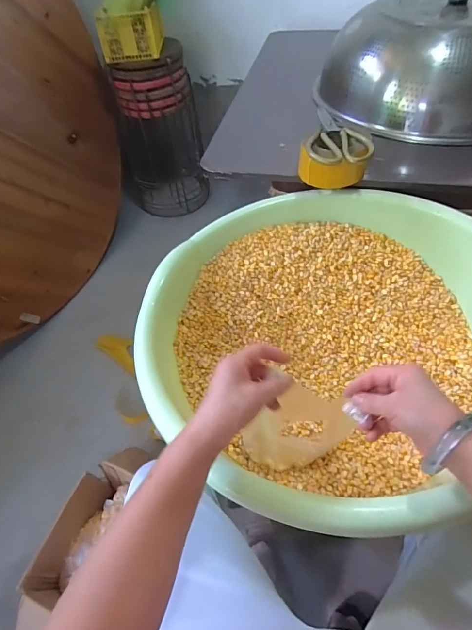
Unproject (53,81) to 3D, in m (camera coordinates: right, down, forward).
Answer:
(-0.596, -0.759, 1.236)

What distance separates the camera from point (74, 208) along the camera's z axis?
4.632ft

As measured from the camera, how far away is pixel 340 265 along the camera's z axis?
69.0 cm

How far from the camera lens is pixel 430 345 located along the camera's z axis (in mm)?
627

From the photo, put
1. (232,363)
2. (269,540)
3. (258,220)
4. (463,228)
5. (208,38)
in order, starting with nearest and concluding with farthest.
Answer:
(232,363) < (463,228) < (258,220) < (269,540) < (208,38)

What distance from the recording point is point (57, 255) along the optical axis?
1.344 m

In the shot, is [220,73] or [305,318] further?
[220,73]

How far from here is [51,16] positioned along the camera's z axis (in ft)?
3.936

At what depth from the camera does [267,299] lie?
2.188 feet

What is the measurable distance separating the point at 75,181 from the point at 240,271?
1039 millimetres

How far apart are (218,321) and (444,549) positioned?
45.0 centimetres

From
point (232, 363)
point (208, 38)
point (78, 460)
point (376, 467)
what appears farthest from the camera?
point (208, 38)

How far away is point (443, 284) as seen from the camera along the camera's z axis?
65.3cm

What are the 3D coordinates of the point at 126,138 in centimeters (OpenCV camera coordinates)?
(-42.9, -69.1, 147.6)

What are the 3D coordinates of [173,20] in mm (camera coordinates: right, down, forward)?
(-233, -1103, 1421)

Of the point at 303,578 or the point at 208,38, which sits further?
the point at 208,38

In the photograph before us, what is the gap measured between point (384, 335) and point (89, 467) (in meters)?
0.848

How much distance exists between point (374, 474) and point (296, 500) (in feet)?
0.646

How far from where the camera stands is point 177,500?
0.312 m

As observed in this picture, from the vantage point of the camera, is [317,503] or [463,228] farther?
[463,228]

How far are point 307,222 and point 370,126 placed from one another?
1.172 ft

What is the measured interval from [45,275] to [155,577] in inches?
47.83

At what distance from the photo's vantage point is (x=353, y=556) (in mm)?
813
